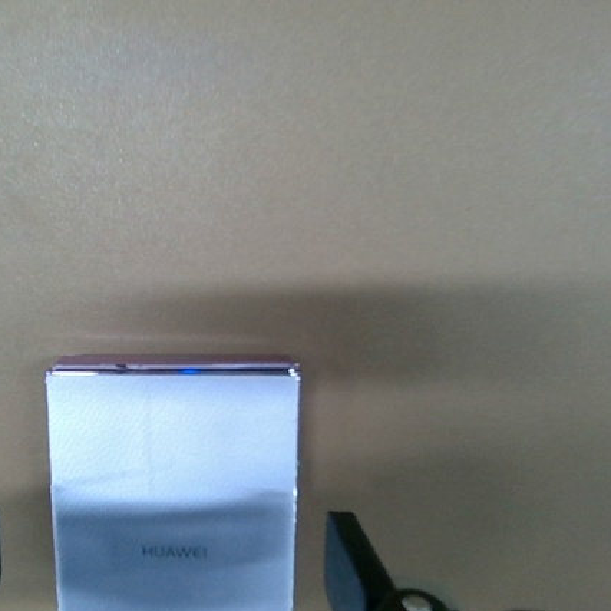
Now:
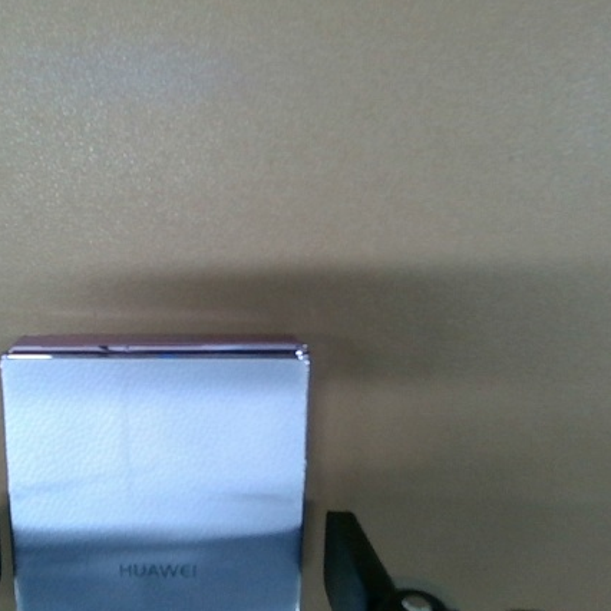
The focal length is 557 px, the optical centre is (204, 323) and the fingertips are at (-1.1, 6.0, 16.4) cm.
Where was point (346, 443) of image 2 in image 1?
[342, 440]
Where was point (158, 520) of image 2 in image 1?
[174, 509]
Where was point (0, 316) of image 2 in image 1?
[43, 338]
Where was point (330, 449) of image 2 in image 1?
[324, 447]
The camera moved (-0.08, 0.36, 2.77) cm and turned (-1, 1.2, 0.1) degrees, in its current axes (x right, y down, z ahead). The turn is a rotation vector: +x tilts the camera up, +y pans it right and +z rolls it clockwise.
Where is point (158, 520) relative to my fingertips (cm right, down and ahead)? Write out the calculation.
In image 1: (174, 509)
Lens distortion: small
Corrected for the turn = (174, 509) rotated by (1, -1.2, -0.1) degrees = (163, 499)
Shift in y = 499 - 520 = -21 px
Pixels from centre = 499 - 323 = 176 px
Depth = (focal length * move down - pixels from centre * move ahead) / shift = (557 * 0.36 - 176 * 2.77) / (-21) = (200.52 - 487.52) / (-21) = -287 / (-21) = 13.7 cm
Right of the camera = (x - centre x) * depth / focal length = (158 - 204) * 13.7 / 557 = -1.1 cm
Down from the camera = (y - centre y) * depth / focal length = (520 - 323) * 13.7 / 557 = 4.8 cm
From the fingertips = (right, down, depth) - fingertips = (-1.1, 4.8, 13.7) - (-1.1, 6.0, 16.4) = (0.0, -1.2, -2.7) cm
If I closed now, would that point be between the fingertips? maybe
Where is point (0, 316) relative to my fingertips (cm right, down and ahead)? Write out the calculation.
In image 1: (43, 338)
Lens distortion: small
Corrected for the turn = (43, 338) rotated by (1, -1.2, -0.1) degrees = (30, 329)
Shift in x = 30 - 0 = 30 px
Pixels from centre = 30 - 204 = -174 px
Depth = (focal length * move right - pixels from centre * move ahead) / shift = (557 * (-0.08) - (-174) * 2.77) / 30 = (-44.56 - (-481.98)) / 30 = 437.42 / 30 = 14.6 cm
Right of the camera = (x - centre x) * depth / focal length = (0 - 204) * 14.6 / 557 = -5.3 cm
Down from the camera = (y - centre y) * depth / focal length = (316 - 323) * 14.6 / 557 = -0.2 cm
From the fingertips = (right, down, depth) - fingertips = (-5.3, -0.2, 14.6) - (-1.1, 6.0, 16.4) = (-4.2, -6.2, -1.8) cm
If I closed now, would that point be between the fingertips? no
